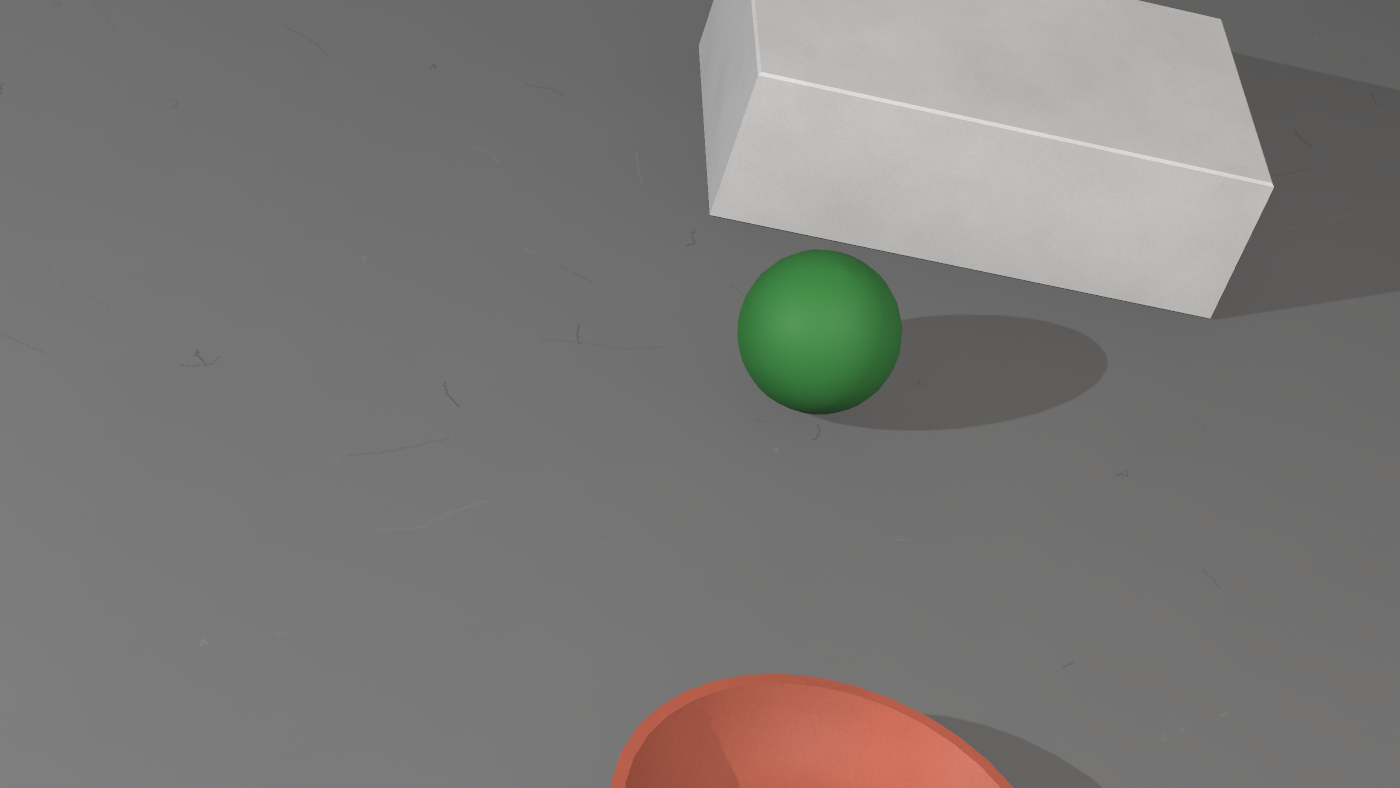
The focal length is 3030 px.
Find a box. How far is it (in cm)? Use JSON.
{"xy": [991, 137], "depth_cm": 83.8}
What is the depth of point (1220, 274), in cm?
87.1
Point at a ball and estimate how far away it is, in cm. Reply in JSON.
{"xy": [819, 332], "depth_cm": 76.6}
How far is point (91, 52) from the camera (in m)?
0.830
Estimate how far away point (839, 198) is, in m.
0.849
